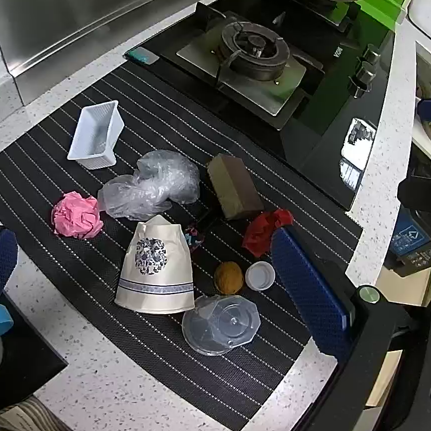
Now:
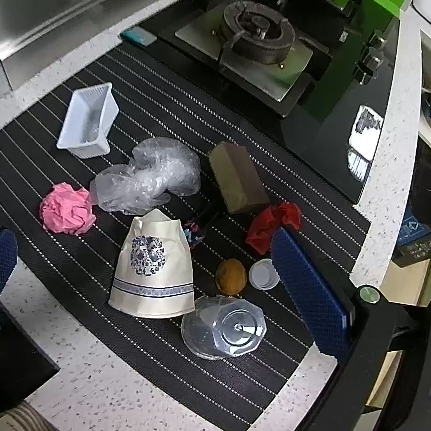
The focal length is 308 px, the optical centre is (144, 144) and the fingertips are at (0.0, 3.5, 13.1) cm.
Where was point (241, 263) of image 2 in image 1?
[238, 266]
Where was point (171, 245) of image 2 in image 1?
[172, 247]
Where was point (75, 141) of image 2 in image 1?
[84, 153]
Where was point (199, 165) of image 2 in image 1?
[198, 175]
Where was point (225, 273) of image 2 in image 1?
[223, 275]
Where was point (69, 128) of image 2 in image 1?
[78, 141]
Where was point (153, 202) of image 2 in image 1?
[155, 208]
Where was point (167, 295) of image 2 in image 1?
[169, 293]
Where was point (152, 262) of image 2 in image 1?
[155, 262]
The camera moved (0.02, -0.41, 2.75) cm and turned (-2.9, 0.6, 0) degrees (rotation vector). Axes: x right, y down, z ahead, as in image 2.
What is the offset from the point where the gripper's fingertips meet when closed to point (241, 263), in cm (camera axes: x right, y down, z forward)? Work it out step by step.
Match in image 1: (238, 266)
Lens distortion: large, but it has little effect on this depth
Corrected for the turn = (238, 266) rotated by (2.9, -0.6, 0) degrees = (233, 248)
Parallax in y = 248 - 263 = -15 px
Pixels from centre = 248 - 144 = 104 px
Depth = (focal length * move down - pixels from centre * move ahead) / parallax = (308 * (-0.41) - 104 * 2.75) / (-15) = (-126.28 - 286) / (-15) = -412.28 / (-15) = 27.5 cm
Right of the camera: about 9.5 cm
Down from the camera: about 11.7 cm
From the fingertips = (right, down, depth) - fingertips = (9.5, 11.7, 27.5) - (0.0, 3.5, 13.1) = (9.5, 8.2, 14.4) cm
Between the fingers? no
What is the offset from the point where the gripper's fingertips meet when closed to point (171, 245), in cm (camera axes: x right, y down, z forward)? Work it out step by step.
Match in image 1: (172, 247)
Lens distortion: small
Corrected for the turn = (172, 247) rotated by (2.9, -0.6, 0) degrees = (168, 230)
Parallax in y = 230 - 245 = -15 px
Pixels from centre = 230 - 144 = 86 px
Depth = (focal length * move down - pixels from centre * move ahead) / parallax = (308 * (-0.41) - 86 * 2.75) / (-15) = (-126.28 - 236.5) / (-15) = -362.78 / (-15) = 24.2 cm
Right of the camera: about 2.2 cm
Down from the camera: about 8.2 cm
From the fingertips = (right, down, depth) - fingertips = (2.2, 8.2, 24.2) - (0.0, 3.5, 13.1) = (2.2, 4.7, 11.1) cm
Between the fingers? no
